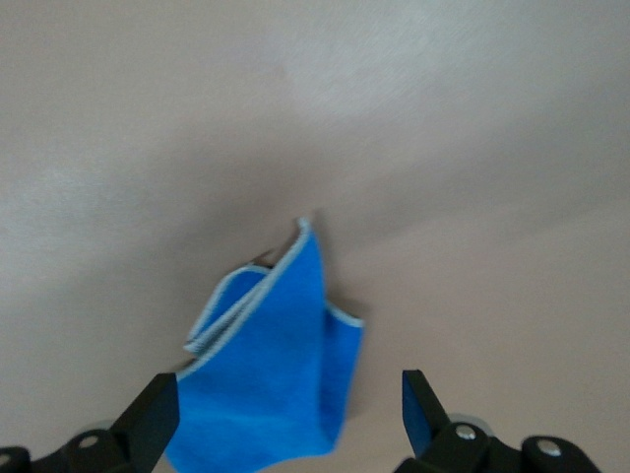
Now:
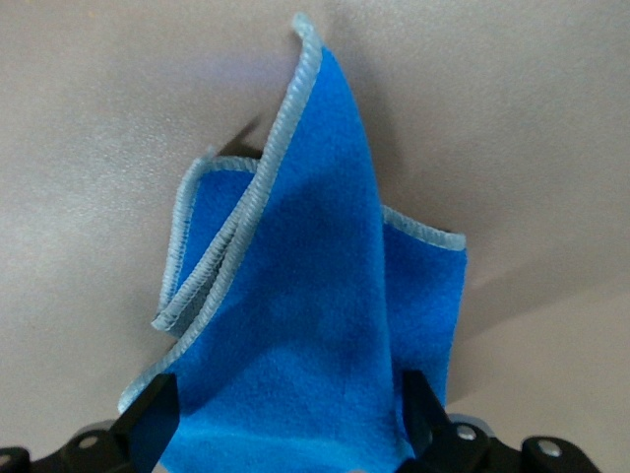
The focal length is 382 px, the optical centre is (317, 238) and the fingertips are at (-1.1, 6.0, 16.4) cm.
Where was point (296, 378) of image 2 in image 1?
[268, 383]
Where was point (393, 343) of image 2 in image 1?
[320, 372]
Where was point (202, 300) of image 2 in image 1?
[219, 336]
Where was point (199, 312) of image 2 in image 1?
[215, 344]
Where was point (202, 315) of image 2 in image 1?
[217, 346]
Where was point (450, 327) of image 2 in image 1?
[350, 368]
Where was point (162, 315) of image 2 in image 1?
[192, 342]
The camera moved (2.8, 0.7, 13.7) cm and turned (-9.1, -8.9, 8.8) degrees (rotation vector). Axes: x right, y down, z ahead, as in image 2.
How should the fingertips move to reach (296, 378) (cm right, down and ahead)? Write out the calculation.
Match in image 1: (268, 383)
Lens distortion: small
Corrected for the turn = (268, 383) rotated by (9.1, 8.9, -8.8) degrees = (345, 318)
Parallax in y = 318 - 378 = -60 px
Pixels from centre = 318 - 238 = 80 px
Depth = (focal length × move down - pixels from centre × move ahead) / parallax = (382 × 0.7 - 80 × 13.7) / (-60) = (267.4 - 1096) / (-60) = -828.6 / (-60) = 13.8 cm
Right of the camera = (x - centre x) × depth / focal length = (296 - 317) × 13.8 / 382 = -0.8 cm
Down from the camera = (y - centre y) × depth / focal length = (378 - 238) × 13.8 / 382 = 5.1 cm
Offset = (right, down, depth) - fingertips = (-0.8, 5.1, 13.8) - (-1.1, 6.0, 16.4) = (0.3, -0.9, -2.6) cm
If I closed now, would that point be between the fingertips? maybe
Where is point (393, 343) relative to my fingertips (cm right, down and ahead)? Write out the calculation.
Match in image 1: (320, 372)
Lens distortion: small
Corrected for the turn = (320, 372) rotated by (9.1, 8.9, -8.8) degrees = (394, 302)
Parallax in y = 302 - 343 = -41 px
Pixels from centre = 302 - 238 = 64 px
Depth = (focal length × move down - pixels from centre × move ahead) / parallax = (382 × 0.7 - 64 × 13.7) / (-41) = (267.4 - 876.8) / (-41) = -609.4 / (-41) = 14.9 cm
Right of the camera = (x - centre x) × depth / focal length = (393 - 317) × 14.9 / 382 = 3.0 cm
Down from the camera = (y - centre y) × depth / focal length = (343 - 238) × 14.9 / 382 = 4.1 cm
Offset = (right, down, depth) - fingertips = (3.0, 4.1, 14.9) - (-1.1, 6.0, 16.4) = (4.1, -1.9, -1.5) cm
If I closed now, would that point be between the fingertips? no
